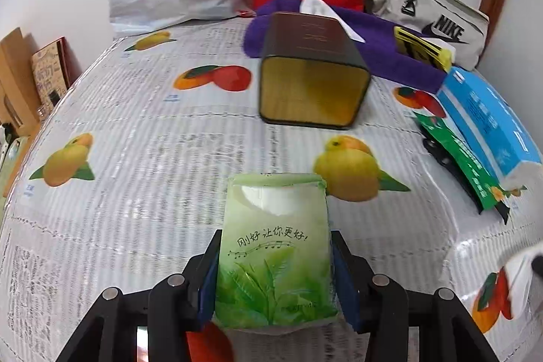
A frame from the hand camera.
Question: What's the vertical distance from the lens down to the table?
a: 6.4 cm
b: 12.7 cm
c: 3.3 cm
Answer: b

